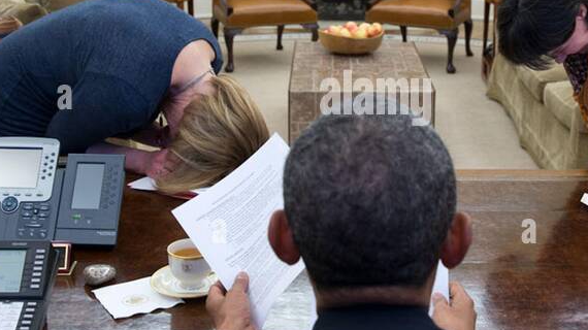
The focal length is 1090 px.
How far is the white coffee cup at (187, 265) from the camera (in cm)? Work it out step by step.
Edges: (172, 242), (205, 292)
Real size ≈ 12.2 cm
Size in the image = √((205 - 172)² + (292 - 242)²) = 60 px
Depth = focal length · real size / size in the image = 1090 · 12.2 / 60 = 221.6 cm
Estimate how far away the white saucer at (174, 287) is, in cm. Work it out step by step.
Edges: (150, 277), (212, 285)
Real size ≈ 12.9 cm
Size in the image = √((212 - 150)² + (285 - 277)²) = 63 px
Depth = focal length · real size / size in the image = 1090 · 12.9 / 63 = 223.2 cm
